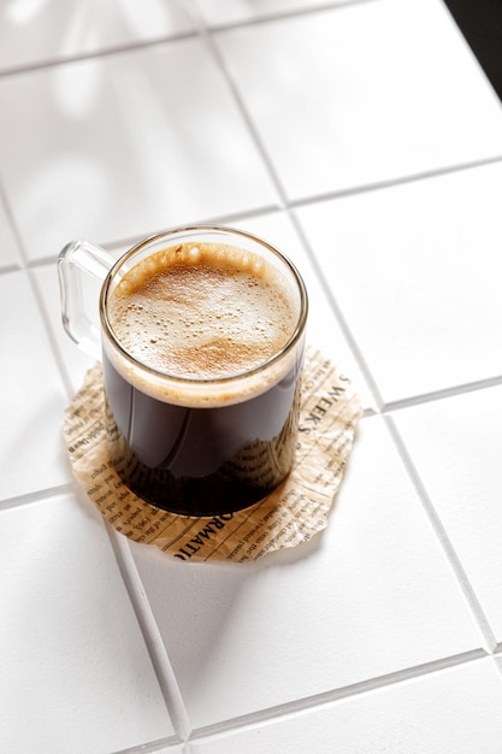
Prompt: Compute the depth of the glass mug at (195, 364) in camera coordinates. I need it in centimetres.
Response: 68.5 centimetres

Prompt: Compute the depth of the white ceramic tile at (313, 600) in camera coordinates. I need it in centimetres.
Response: 72.0 centimetres

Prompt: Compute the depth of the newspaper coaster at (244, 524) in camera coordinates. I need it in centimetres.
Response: 73.8 centimetres

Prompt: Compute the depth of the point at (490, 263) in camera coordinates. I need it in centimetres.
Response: 84.0 centimetres

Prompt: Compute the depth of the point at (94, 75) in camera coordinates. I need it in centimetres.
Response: 90.7 centimetres

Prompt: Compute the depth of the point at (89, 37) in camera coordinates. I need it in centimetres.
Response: 92.6 centimetres

